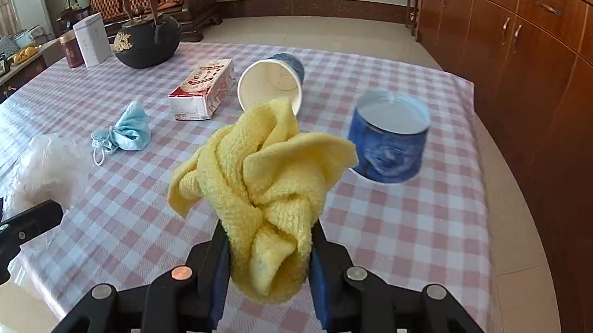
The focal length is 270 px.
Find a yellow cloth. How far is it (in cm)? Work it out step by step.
Pixel: (264, 175)
Edges: (228, 237), (336, 137)
Size in the image = sqrt((336 - 228)^2 + (237 - 137)^2) = 147 px
True size: about 6.1 cm
Distance = focal length * true size / size in the image = 270 * 6.1 / 147 = 11.2 cm
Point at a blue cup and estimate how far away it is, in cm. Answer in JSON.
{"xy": [389, 127], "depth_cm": 19.9}
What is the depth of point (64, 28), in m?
2.168
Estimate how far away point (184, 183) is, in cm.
13.1
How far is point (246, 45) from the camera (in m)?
0.515
